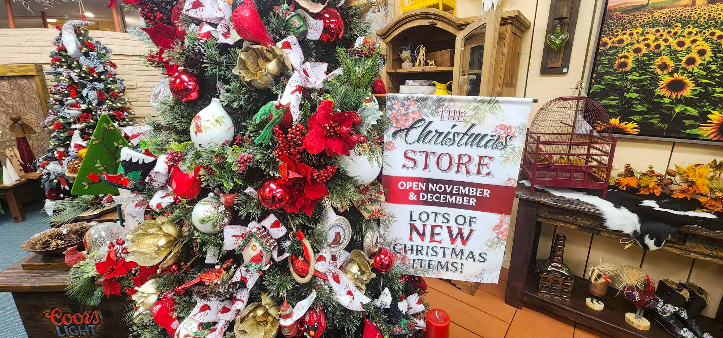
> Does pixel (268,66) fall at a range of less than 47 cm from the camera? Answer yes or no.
no
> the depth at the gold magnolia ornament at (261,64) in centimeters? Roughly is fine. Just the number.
95
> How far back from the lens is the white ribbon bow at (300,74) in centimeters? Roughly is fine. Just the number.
97
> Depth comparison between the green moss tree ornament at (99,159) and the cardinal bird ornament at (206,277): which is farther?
green moss tree ornament
